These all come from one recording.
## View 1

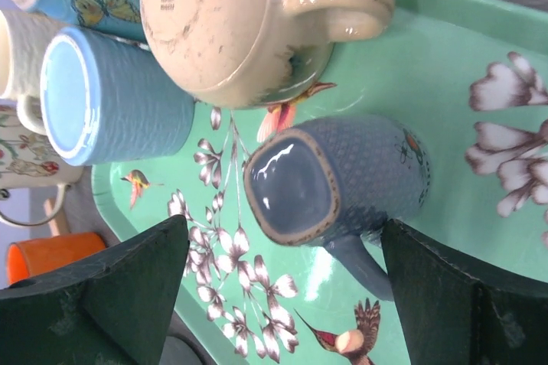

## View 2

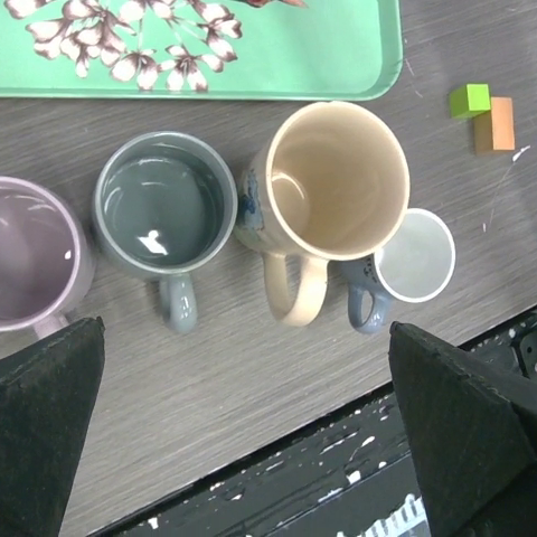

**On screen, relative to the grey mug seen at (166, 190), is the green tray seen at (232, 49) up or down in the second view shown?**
up

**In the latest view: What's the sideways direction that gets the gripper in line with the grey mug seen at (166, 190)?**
left

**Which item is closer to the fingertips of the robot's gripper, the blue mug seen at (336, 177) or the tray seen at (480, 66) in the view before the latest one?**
the blue mug

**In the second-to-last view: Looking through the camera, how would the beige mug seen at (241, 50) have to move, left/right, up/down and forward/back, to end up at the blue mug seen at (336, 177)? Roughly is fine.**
right 4 cm, down 6 cm, back 4 cm

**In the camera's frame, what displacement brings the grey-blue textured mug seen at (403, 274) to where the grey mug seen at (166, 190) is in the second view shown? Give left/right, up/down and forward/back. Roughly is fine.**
left 19 cm, up 7 cm, forward 0 cm

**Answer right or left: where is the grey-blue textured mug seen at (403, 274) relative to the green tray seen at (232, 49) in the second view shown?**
right

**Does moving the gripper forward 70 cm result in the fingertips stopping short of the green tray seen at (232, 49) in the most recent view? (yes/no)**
no

